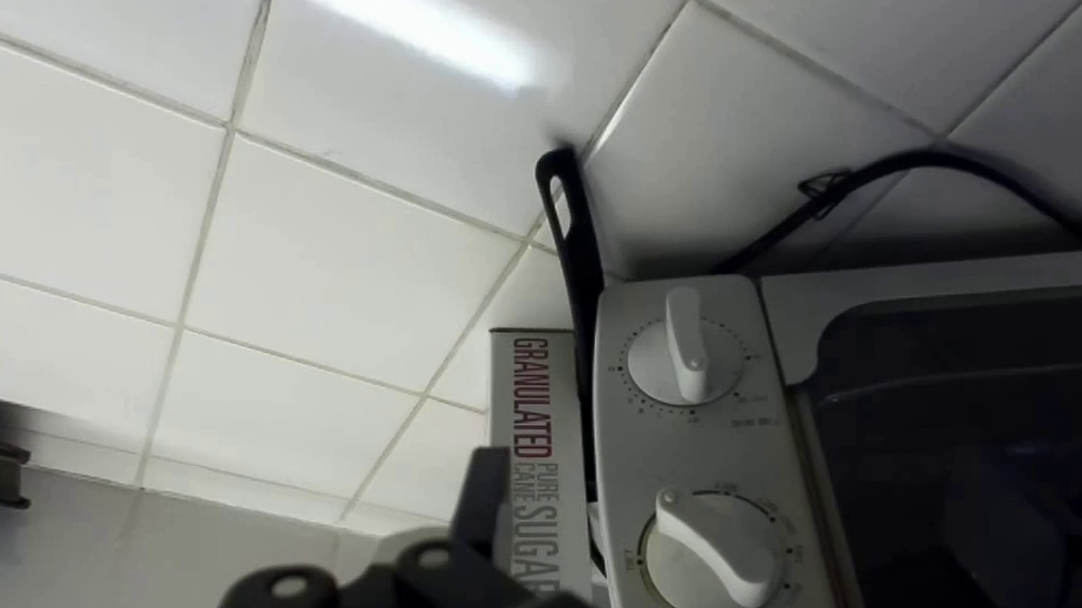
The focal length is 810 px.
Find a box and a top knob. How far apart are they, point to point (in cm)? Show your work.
Box: pixel (535, 417), depth ≈ 33.2 cm
Top knob: pixel (684, 356), depth ≈ 26.6 cm
Gap in the image plane ≈ 5.7 cm
Depth gap = 33.2 - 26.6 = 6.6 cm
Straight-line distance = √(gap in the image plane² + depth gap²) = √(5.7² + 6.6²) = 8.7 cm
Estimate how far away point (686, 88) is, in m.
0.28
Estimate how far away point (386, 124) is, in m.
0.28
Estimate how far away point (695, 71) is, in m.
0.27
